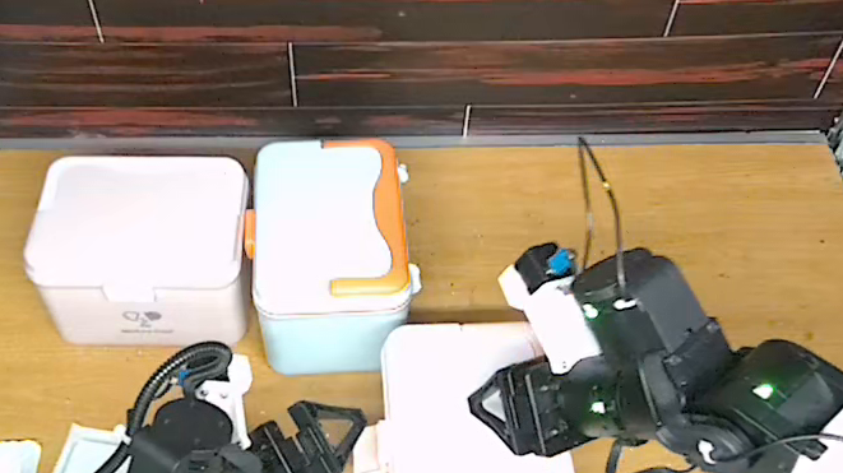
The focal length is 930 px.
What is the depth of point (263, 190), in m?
0.986
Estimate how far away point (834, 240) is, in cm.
112.7
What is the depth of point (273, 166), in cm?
100.4
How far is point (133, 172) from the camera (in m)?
0.998
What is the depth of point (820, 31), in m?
1.130
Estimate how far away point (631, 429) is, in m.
0.619
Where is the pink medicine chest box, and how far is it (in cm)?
(123, 251), 93.1 cm
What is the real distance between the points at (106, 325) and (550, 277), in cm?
52.2
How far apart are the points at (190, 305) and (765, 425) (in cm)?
60.8
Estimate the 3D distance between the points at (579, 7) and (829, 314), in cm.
45.3
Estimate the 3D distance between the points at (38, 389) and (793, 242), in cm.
88.9
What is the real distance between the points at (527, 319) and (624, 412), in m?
0.105
